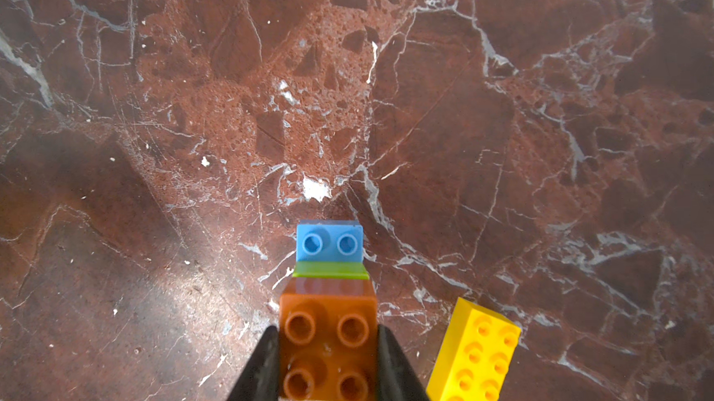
Query: Question for the scene: gripper goes 8.1 centimetres ahead in its facing direction — is the long yellow brick located at (x=473, y=359) still beyond it? Answer yes or no.
Result: No
Query: Need to align with the long yellow brick located at (x=473, y=359): what's my horizontal and vertical correction? Round it. Reply in plain English.
Result: Move the gripper 9 centimetres right and 8 centimetres down.
Query: the orange brick located at (x=327, y=341) less than 2 centimetres from the end effector fingertips
Answer yes or no.
Result: Yes
